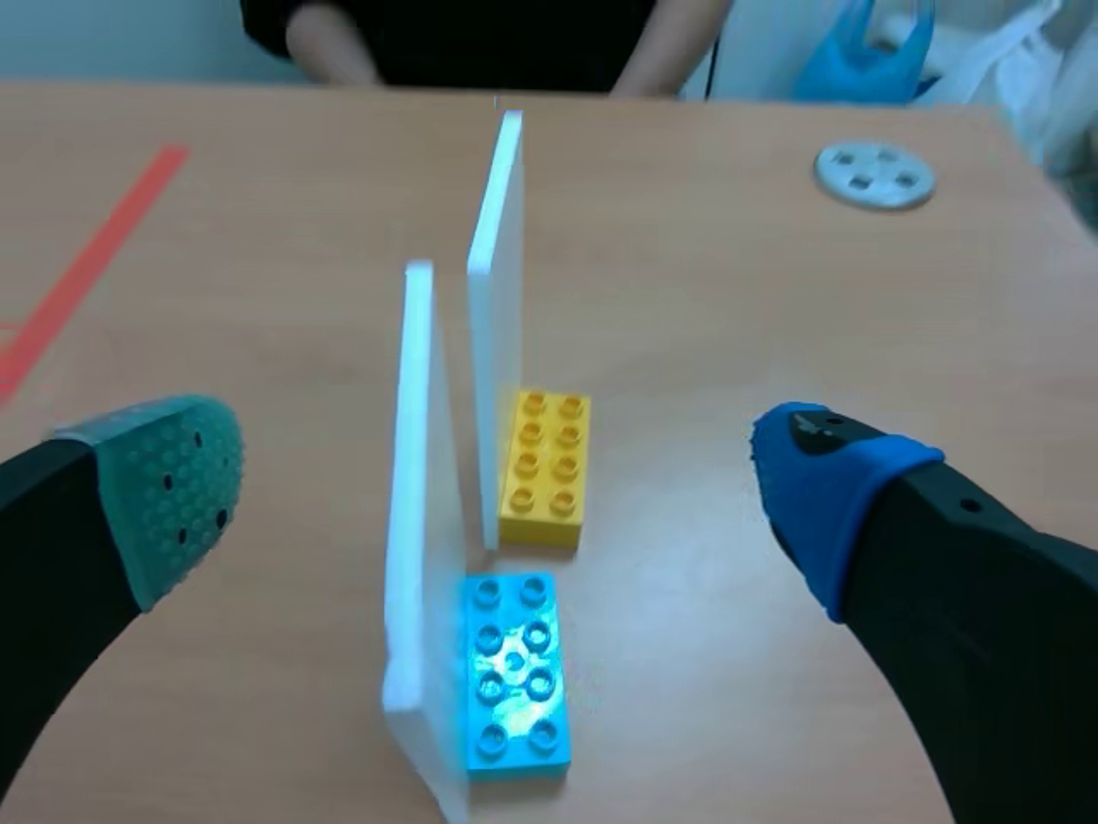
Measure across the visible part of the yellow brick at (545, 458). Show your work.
Physical size ≈ 6.6 cm
Edges: (539, 546), (551, 393)
Apparent size = √((551 - 539)² + (546 - 393)²) = 153 px
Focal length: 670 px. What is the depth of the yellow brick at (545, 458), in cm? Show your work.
Depth = focal length × physical size / apparent size = 670 × 6.6 / 153 = 28.9 cm
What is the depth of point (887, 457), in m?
0.086
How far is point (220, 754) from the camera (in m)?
0.228
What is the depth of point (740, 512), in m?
0.296
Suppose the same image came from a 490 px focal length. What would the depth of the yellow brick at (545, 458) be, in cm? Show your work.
Depth = focal length × physical size / apparent size = 490 × 6.6 / 153 = 21.1 cm
